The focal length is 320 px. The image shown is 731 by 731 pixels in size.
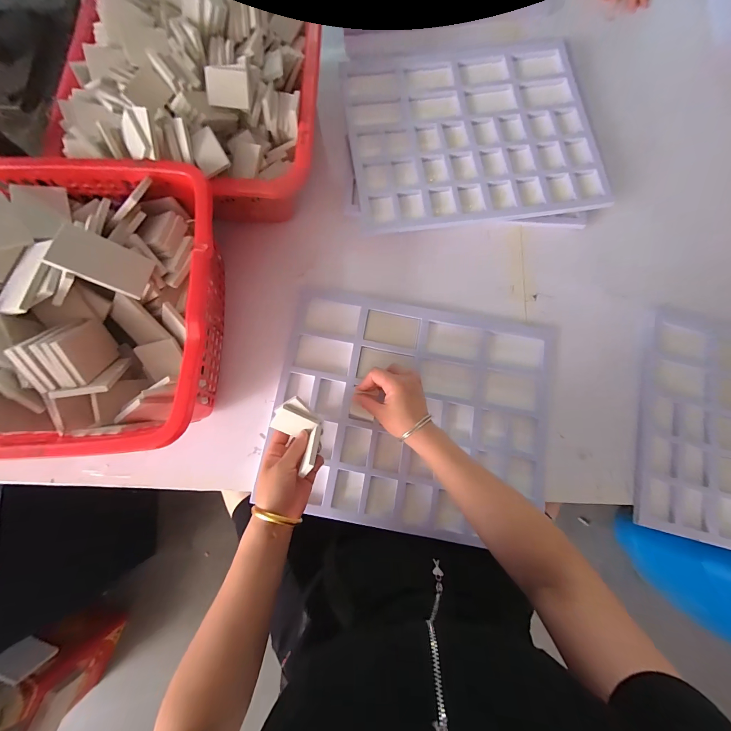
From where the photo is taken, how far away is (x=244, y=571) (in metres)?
0.353

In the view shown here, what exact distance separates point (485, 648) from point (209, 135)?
690mm

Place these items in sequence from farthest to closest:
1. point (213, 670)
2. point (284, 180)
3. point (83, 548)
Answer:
point (83, 548) > point (284, 180) > point (213, 670)

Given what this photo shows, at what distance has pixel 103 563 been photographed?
1.139 m

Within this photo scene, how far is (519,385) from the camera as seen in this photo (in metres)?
0.516

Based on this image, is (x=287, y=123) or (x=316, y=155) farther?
(x=316, y=155)

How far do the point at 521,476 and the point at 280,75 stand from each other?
0.677 metres

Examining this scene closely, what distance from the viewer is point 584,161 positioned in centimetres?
55.7

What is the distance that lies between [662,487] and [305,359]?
58.2cm

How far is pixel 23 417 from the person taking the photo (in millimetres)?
358

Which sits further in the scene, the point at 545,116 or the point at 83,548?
the point at 83,548

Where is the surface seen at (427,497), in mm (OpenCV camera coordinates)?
(93, 197, 473)

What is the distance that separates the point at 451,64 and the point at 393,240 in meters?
0.360

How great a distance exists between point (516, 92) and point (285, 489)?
2.514 feet

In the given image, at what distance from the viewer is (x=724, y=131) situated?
2.312 feet

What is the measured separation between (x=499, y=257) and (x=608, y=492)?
407 millimetres

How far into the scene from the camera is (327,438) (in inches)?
19.33

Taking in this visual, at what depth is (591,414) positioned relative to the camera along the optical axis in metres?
0.510

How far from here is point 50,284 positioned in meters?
0.349

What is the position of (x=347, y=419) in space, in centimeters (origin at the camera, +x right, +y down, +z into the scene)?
(-2.8, 8.4, 49.6)

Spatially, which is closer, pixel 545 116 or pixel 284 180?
pixel 284 180

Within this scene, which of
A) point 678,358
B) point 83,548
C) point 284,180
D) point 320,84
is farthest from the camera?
point 83,548

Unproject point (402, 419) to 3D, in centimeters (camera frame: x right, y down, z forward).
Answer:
(4.9, 7.1, 42.4)
